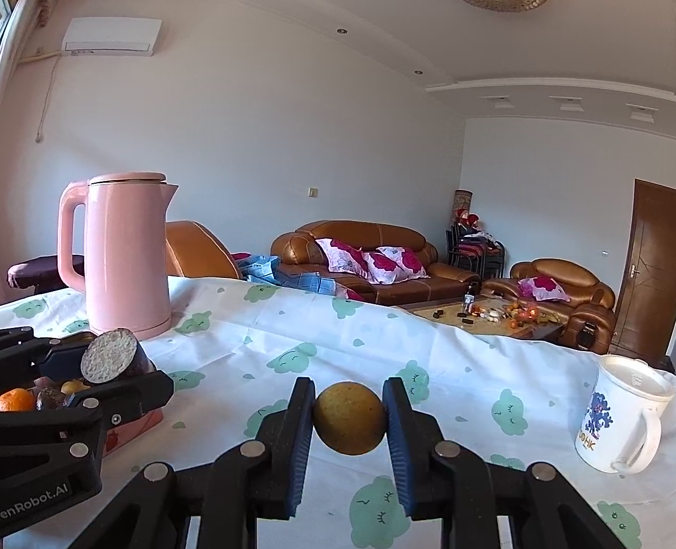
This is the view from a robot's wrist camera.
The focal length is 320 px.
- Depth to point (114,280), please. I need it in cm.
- 35.9 cm from the camera.
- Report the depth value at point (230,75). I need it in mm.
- Its depth is about 2271 mm.
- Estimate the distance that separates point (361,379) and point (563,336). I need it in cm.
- I get 285.7 cm.
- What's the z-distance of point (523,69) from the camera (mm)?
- That's 2608 mm.
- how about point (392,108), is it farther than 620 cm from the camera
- no
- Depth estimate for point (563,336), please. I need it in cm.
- Roughly 235.7 cm.
